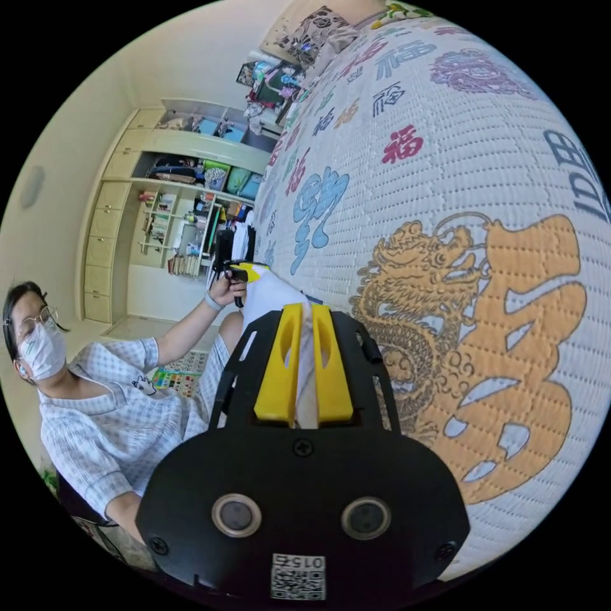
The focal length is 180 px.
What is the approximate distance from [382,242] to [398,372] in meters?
0.088

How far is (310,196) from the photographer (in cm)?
22.6

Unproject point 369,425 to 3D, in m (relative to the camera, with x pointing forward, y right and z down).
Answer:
(0.053, 0.023, 0.041)

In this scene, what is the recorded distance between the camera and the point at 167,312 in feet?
7.232

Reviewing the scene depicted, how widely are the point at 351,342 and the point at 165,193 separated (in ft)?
9.573

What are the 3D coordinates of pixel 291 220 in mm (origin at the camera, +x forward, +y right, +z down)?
(281, -24, -151)

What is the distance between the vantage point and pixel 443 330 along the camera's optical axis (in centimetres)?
7.5

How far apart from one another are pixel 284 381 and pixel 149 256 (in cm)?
294.5

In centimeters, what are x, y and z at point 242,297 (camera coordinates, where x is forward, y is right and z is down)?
(45.4, -16.6, -3.2)

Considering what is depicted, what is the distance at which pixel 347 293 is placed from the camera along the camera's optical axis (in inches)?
5.73

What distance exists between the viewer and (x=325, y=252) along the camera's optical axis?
0.183m

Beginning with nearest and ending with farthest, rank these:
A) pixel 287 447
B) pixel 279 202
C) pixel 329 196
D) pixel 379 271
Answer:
pixel 287 447 < pixel 379 271 < pixel 329 196 < pixel 279 202

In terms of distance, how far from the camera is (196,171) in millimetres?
1555

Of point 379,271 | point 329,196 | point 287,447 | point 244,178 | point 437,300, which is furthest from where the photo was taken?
point 244,178

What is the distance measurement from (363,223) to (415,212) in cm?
5.0

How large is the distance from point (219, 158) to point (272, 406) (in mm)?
2541

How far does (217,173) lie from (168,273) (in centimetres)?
150.2

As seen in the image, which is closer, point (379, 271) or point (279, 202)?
point (379, 271)

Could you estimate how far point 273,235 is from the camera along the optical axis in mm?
364

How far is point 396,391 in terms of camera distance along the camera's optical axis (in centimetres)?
9.4

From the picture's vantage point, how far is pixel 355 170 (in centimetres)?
14.5

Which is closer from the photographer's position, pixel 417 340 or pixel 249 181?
pixel 417 340

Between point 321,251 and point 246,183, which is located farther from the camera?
point 246,183
